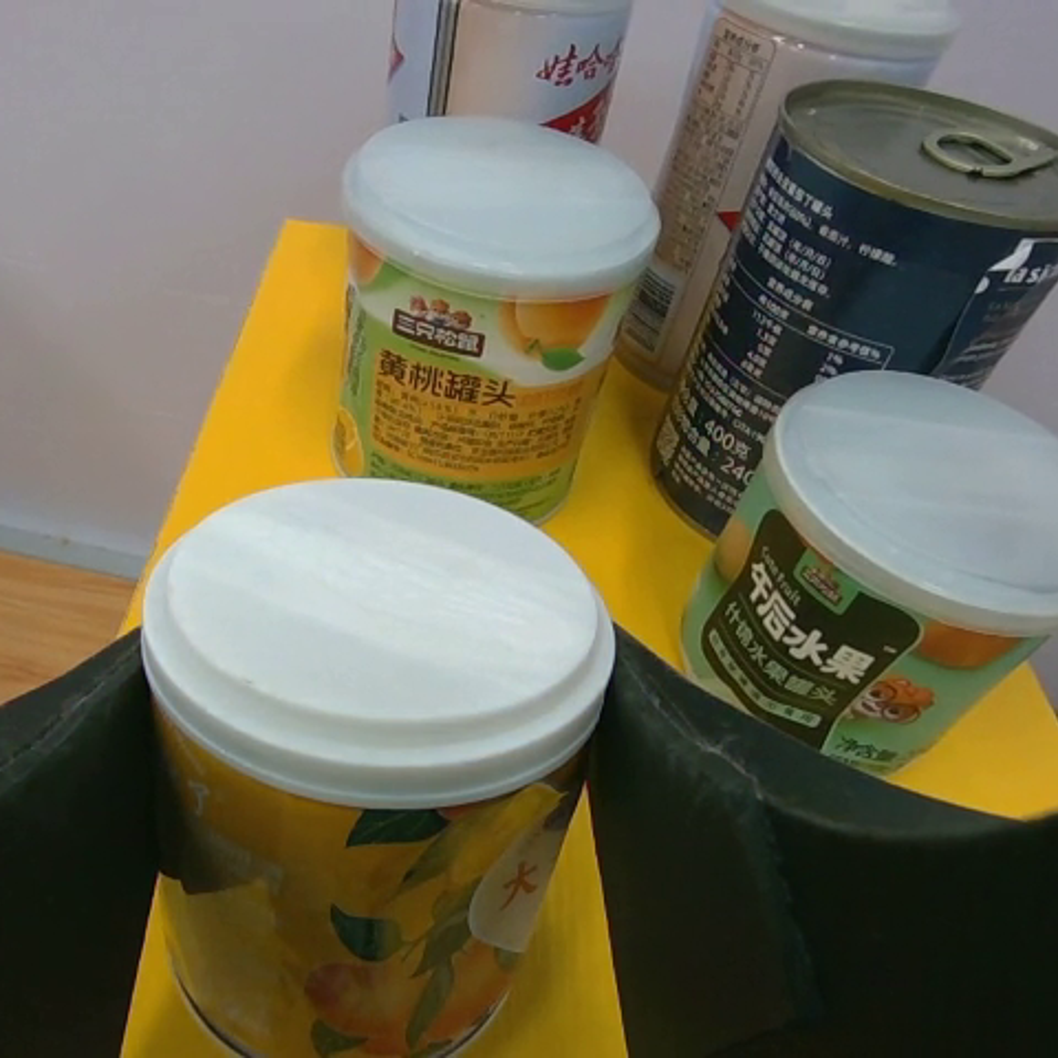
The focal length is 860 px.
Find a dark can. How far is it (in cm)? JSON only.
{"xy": [915, 219], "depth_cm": 17.2}
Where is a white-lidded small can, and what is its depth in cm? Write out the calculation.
Location: (527, 60)
Edge pixels: (391, 48), (616, 71)
Apparent size = sqrt((616 - 391)^2 + (71 - 48)^2) = 226 px
Physical size ≈ 6.3 cm
Distance from the camera = focal length * physical size / apparent size = 860 * 6.3 / 226 = 24.0 cm
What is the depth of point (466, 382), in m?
0.203
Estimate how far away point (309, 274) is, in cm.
32.5
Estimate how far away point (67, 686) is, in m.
0.108
